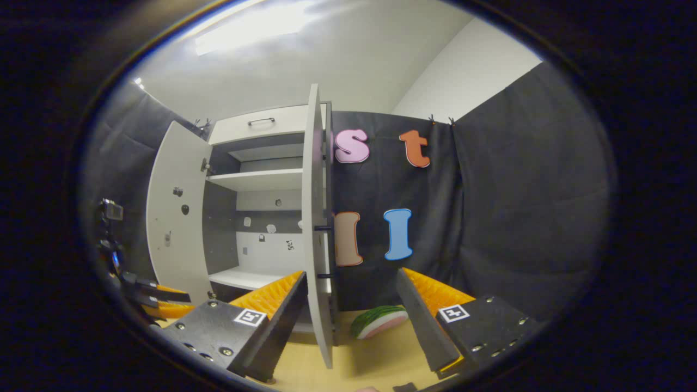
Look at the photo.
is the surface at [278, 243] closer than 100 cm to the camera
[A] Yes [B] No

A

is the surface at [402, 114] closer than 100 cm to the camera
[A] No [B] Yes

A

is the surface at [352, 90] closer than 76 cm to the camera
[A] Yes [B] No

B

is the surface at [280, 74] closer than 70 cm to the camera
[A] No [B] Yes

A

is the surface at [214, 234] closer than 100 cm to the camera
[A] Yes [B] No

A

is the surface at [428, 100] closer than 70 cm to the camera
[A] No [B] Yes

A

